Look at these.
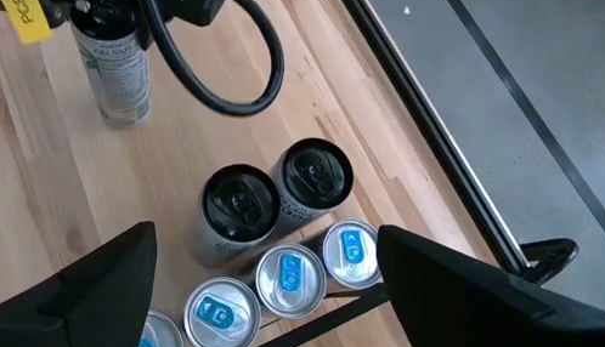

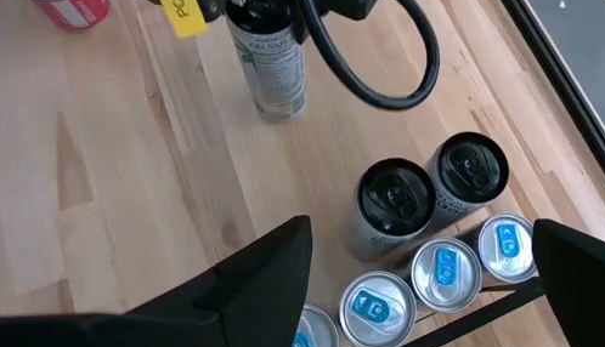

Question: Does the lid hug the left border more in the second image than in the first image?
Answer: No.

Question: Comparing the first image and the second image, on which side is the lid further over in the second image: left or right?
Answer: Right.

